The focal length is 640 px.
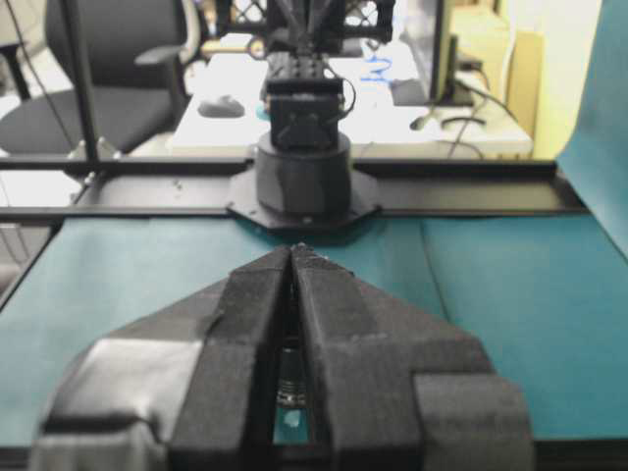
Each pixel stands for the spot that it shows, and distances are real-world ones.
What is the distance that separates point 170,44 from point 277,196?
1347 millimetres

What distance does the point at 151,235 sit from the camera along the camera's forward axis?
74.6 centimetres

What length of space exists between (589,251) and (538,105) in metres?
1.320

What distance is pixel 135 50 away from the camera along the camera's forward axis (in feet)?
6.246

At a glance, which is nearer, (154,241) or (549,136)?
(154,241)

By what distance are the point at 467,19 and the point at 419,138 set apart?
3.883ft

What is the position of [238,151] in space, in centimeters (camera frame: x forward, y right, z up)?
(102.9, -11.5, 15.0)

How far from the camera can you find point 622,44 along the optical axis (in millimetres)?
648

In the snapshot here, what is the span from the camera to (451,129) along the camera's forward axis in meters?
1.099

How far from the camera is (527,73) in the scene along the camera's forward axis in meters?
1.914

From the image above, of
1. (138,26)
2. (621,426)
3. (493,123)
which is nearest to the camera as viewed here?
(621,426)

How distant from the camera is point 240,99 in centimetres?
121.5

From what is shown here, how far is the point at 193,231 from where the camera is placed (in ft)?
2.495

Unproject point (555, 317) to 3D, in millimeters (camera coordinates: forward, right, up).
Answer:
(630, 243, -72)

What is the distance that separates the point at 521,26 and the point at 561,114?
1.264 ft

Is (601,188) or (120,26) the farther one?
(120,26)

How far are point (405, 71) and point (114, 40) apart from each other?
95.8cm

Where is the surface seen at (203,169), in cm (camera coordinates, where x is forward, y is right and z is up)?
(87.6, -14.6, 10.4)

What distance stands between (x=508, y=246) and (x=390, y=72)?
2.477 ft

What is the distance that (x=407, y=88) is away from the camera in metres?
1.277

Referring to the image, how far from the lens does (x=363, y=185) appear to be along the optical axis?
812mm

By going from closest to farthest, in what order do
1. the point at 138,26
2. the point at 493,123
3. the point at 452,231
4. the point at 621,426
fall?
the point at 621,426, the point at 452,231, the point at 493,123, the point at 138,26

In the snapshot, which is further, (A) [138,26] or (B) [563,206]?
(A) [138,26]
